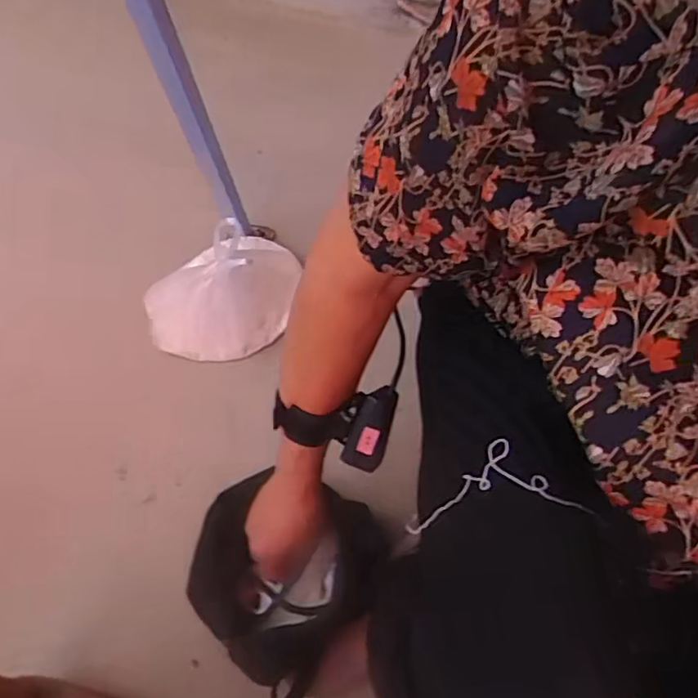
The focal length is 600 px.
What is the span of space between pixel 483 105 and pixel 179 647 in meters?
0.706

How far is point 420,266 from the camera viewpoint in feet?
1.155

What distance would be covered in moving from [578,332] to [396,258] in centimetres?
12.0

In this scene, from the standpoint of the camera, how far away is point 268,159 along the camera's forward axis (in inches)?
40.16

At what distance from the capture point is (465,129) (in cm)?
26.0

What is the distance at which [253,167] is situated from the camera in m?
1.014

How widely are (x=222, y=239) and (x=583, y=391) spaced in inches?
27.36

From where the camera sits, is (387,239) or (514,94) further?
(387,239)

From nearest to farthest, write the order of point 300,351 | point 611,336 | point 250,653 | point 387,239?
point 611,336 < point 387,239 < point 300,351 < point 250,653

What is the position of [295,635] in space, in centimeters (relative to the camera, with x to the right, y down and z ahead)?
(-5.4, 28.6, 59.6)

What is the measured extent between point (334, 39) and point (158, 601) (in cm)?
98.3

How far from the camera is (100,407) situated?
835 mm

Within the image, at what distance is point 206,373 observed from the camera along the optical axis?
831 millimetres

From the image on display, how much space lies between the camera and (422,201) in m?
0.311

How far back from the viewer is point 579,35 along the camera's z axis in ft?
0.656

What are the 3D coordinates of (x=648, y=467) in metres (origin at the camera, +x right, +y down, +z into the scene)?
(0.138, 0.055, 0.275)

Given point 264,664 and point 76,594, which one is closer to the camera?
point 264,664

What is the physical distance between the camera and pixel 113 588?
0.720 m

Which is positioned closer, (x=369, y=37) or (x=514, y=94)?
(x=514, y=94)

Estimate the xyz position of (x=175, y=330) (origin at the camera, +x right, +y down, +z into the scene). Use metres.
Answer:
(-0.237, -0.025, 0.813)

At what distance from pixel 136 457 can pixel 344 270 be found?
538 mm

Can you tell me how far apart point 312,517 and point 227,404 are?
0.303 meters

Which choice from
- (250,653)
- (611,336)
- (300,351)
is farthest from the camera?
(250,653)
